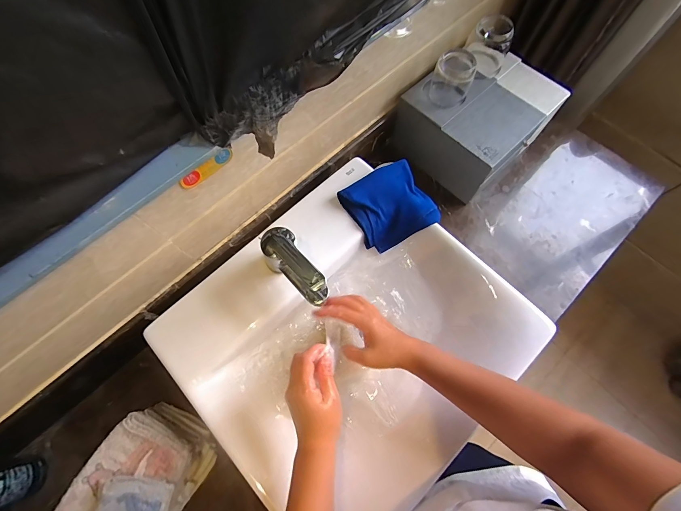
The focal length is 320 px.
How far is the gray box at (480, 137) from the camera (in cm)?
68.7
